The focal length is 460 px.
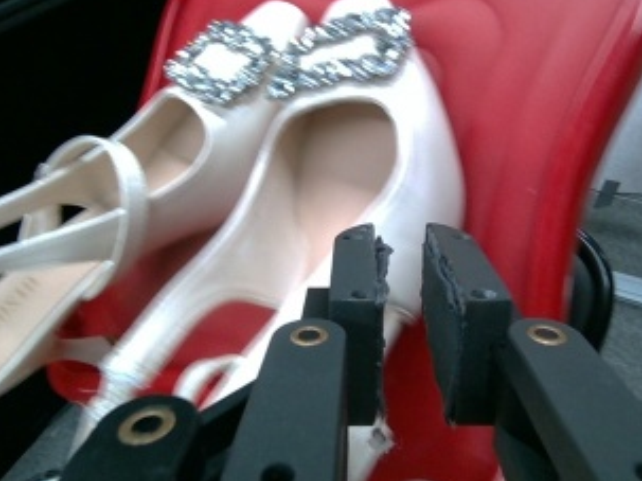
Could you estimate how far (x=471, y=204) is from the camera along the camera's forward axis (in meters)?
0.171

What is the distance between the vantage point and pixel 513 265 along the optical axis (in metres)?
0.156

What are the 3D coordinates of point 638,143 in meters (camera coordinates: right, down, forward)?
(1.161, -0.357, 1.572)

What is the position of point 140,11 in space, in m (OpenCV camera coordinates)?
(-0.412, -0.528, 1.097)

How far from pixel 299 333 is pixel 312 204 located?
5.10 inches

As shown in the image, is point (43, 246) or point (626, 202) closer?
point (43, 246)

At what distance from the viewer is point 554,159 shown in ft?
0.499

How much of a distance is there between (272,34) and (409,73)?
0.077 m

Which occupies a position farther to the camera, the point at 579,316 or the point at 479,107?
the point at 579,316

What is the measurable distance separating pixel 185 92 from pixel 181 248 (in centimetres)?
8.3

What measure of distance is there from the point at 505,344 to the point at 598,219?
1.589 m

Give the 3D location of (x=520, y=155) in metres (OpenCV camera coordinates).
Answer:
(0.073, -0.031, 0.163)

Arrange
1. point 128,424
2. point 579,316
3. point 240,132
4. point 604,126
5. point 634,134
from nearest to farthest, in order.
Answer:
point 128,424
point 604,126
point 240,132
point 579,316
point 634,134

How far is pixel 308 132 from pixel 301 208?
0.109ft

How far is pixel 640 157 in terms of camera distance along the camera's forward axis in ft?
4.987

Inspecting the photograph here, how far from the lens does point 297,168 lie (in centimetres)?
20.2

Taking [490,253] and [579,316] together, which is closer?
[490,253]

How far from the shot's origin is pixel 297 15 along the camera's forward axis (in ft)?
0.718

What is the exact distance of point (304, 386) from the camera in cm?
6.1

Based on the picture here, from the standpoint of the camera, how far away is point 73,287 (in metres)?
0.208

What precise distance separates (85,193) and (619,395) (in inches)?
9.52

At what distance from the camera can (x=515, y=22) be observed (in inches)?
6.89

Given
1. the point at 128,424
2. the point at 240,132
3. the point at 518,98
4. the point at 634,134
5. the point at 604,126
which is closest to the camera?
the point at 128,424
